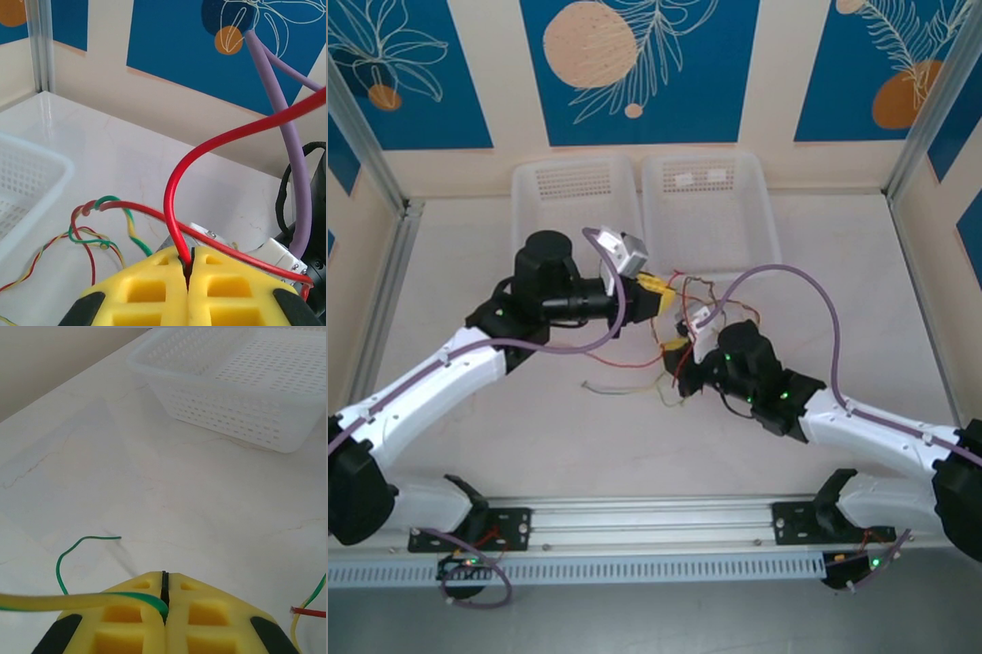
From the camera's point of view, is pixel (188, 111) more than 46 inches away? True or false?

false

How much distance separates the camera from pixel (146, 110) in inches?

28.9

how far away is pixel (322, 265) from pixel (146, 110)
Use inches.

24.3

Guess how far pixel (3, 190) is from the lens. Use inches.

18.0

Please tell me whether pixel (97, 17) or pixel (322, 265) is farther from the camera.

pixel (97, 17)

Which object lies further away from the lens, pixel (248, 176) or pixel (52, 201)?

pixel (248, 176)

